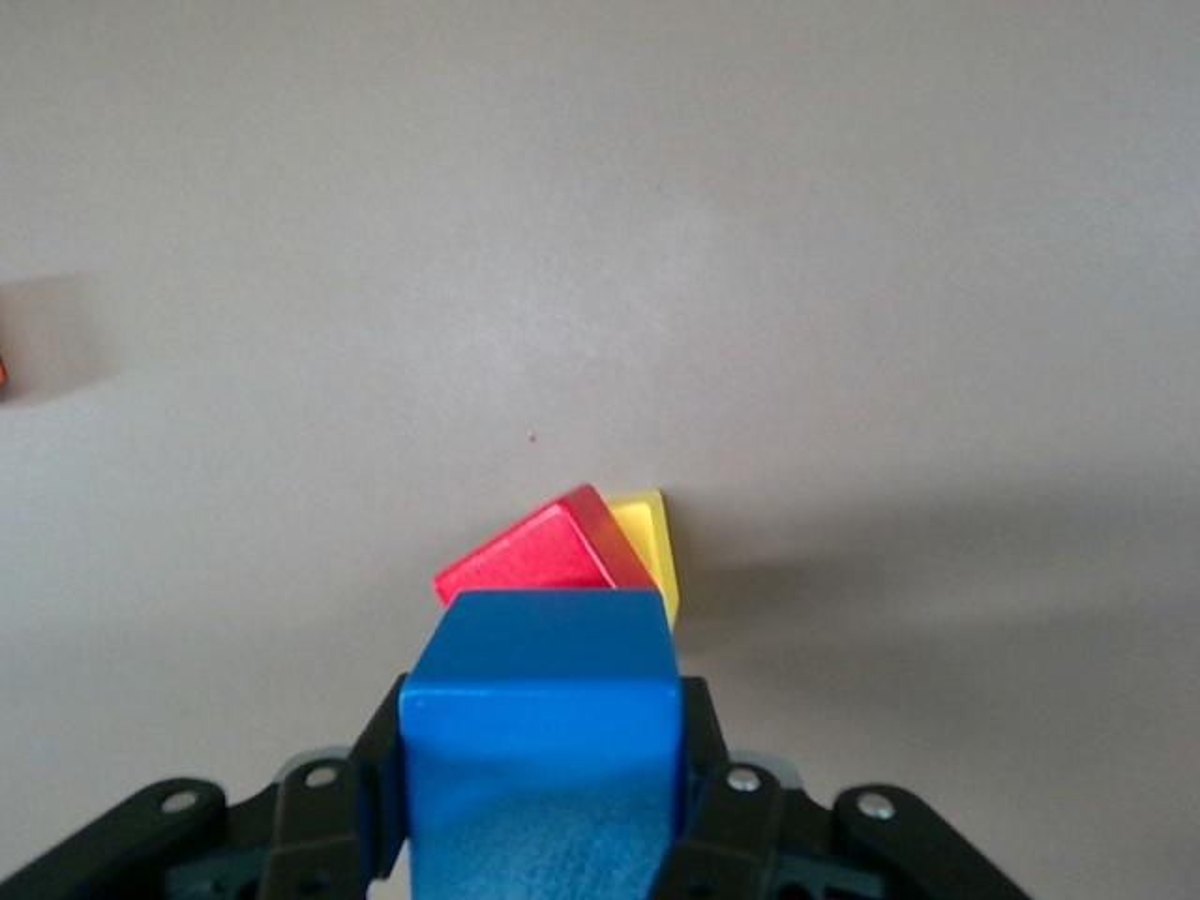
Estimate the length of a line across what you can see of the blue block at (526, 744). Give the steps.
Real size ≈ 4.9 cm
Edge pixels: (404, 744), (681, 744)
Size in pixels = 681 - 404 = 277 px
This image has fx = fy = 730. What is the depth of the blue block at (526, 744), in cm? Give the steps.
Distance = focal length × real size / size in pixels = 730 × 4.9 / 277 = 12.9 cm
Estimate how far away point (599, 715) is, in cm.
12.6
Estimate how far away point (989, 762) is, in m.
0.29
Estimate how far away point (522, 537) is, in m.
0.20
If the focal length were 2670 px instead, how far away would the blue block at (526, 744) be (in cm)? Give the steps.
Distance = focal length × real size / size in pixels = 2670 × 4.9 / 277 = 47.2 cm
